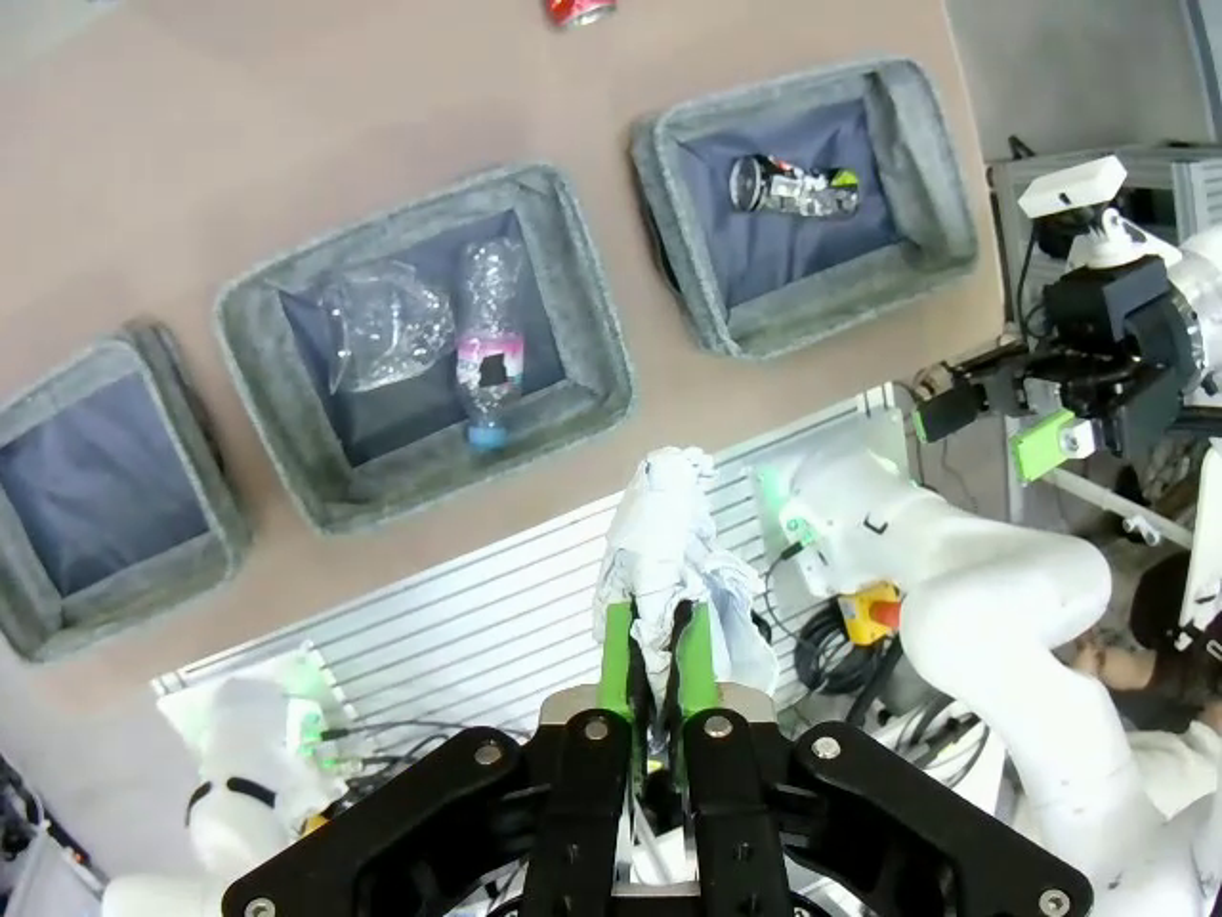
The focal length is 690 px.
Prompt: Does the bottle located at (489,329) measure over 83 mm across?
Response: no

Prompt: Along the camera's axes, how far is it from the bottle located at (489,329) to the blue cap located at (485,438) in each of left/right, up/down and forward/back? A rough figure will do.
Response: 10 mm left, 83 mm down, 42 mm forward

